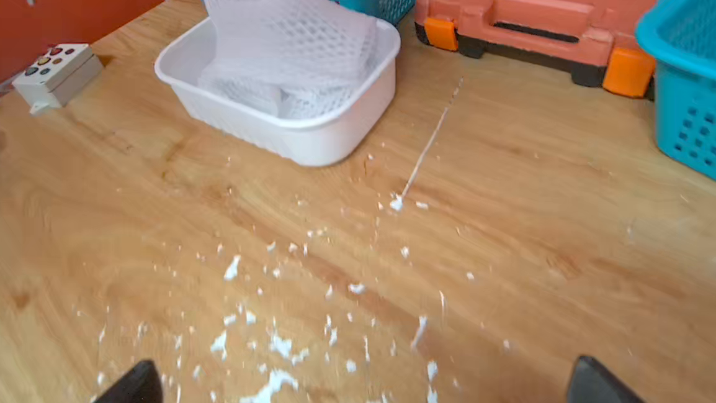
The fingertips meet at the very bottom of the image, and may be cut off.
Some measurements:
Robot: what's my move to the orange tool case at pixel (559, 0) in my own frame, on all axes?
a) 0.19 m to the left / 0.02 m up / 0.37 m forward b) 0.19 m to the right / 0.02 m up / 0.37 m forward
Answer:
b
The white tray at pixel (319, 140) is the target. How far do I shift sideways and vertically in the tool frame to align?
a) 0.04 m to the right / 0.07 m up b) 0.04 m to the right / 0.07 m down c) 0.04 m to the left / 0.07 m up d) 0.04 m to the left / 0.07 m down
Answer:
d
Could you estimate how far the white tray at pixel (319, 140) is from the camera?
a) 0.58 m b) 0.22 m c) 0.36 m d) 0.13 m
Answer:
c
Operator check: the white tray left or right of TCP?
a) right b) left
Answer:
b
